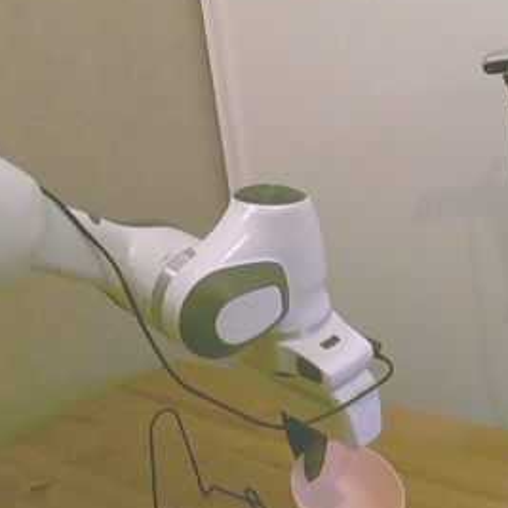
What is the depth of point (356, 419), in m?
0.714
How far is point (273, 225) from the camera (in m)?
0.663
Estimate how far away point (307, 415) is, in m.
0.774
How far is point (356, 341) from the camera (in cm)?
72.6
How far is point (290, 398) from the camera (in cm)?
78.6
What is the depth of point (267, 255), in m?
0.665
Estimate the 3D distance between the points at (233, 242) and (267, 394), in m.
0.230
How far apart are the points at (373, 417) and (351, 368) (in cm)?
6.3
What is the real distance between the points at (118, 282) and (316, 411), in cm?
23.6
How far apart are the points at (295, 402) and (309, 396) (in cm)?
2.8
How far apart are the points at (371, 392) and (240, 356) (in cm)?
17.2
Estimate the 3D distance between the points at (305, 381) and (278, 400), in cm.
8.5
